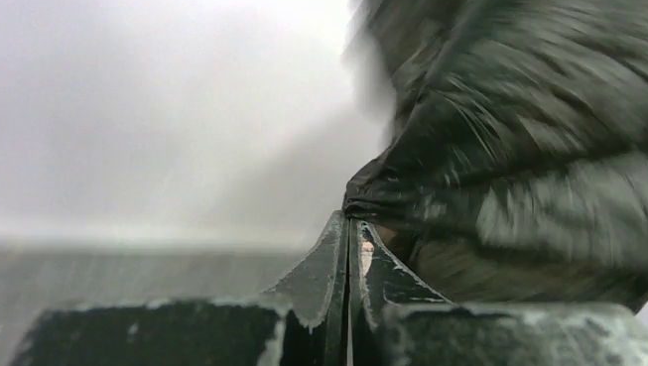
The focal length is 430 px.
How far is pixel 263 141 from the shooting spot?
0.76 metres

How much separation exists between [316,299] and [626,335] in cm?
5.4

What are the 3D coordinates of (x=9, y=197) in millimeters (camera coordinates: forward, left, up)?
(635, 442, -20)

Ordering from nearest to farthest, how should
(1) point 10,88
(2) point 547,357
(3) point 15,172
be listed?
1. (2) point 547,357
2. (1) point 10,88
3. (3) point 15,172

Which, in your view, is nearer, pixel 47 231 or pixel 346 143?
pixel 47 231

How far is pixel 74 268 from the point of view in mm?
663

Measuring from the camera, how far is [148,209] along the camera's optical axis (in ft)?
2.46

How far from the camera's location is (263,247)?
89.0 centimetres

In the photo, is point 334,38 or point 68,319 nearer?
point 68,319

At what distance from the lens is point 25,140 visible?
59.2cm

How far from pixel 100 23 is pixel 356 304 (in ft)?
1.90

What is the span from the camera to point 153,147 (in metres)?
0.68

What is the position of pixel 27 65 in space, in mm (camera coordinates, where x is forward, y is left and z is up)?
(534, 356, 142)

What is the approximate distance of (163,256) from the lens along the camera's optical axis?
2.475 feet

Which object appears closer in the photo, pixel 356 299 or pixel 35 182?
pixel 356 299

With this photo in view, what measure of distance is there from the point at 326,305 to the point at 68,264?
70.8 centimetres

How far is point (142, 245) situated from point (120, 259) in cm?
4.7

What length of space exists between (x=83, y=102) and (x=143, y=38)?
4.74 inches

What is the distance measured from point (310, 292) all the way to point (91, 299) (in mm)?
661

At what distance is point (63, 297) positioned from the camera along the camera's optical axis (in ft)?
2.04

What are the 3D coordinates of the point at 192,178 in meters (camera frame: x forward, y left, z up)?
(0.745, 0.222, 0.009)

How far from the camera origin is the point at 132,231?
0.75m

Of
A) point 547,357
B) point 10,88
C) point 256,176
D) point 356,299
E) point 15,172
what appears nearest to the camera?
point 547,357
